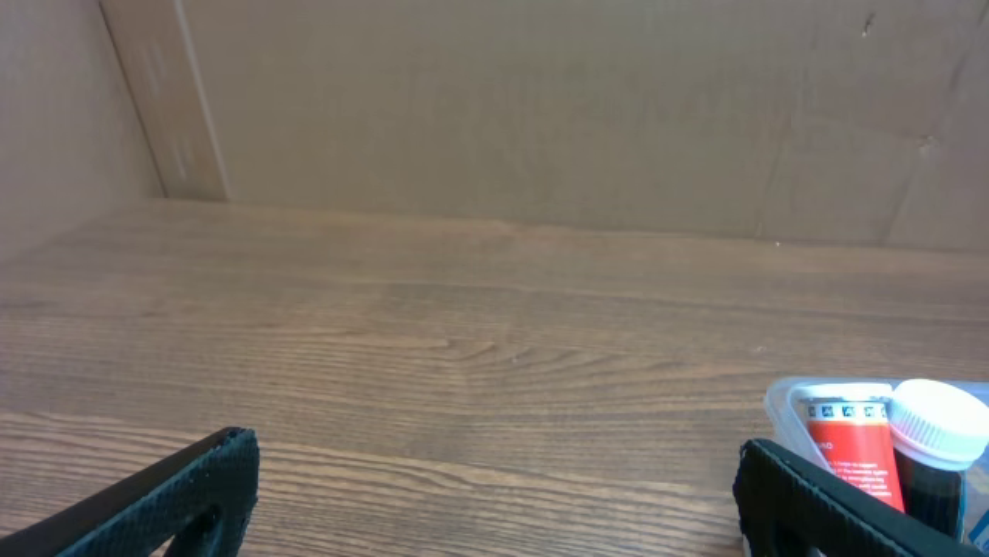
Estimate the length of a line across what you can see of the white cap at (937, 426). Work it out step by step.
Actual size: about 3.2 cm
Opposite edges: (923, 463), (953, 387)
Apparent size = sqrt((953 - 923)^2 + (463 - 387)^2) = 82 px
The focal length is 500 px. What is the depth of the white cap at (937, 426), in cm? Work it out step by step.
Depth = focal length * actual size / apparent size = 500 * 3.2 / 82 = 19.5 cm
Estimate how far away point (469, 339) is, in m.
0.41
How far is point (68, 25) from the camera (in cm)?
53.3
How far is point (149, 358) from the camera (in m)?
0.38
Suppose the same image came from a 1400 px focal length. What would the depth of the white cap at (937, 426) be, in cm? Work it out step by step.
Depth = focal length * actual size / apparent size = 1400 * 3.2 / 82 = 54.6 cm
